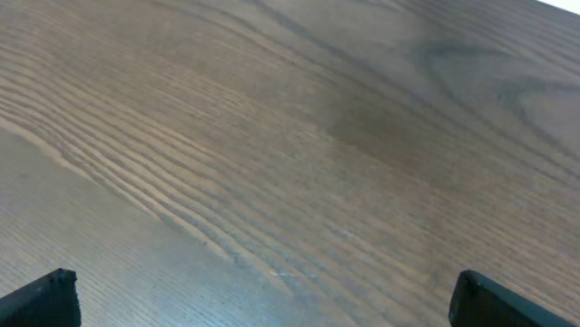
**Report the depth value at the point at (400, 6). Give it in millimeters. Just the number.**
396

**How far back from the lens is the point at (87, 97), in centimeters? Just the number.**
38.7

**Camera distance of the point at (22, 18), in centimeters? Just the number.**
41.3

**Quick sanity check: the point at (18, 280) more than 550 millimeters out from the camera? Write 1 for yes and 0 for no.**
0

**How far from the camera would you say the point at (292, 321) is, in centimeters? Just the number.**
33.2

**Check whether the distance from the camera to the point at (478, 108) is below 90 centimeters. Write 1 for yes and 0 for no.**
1

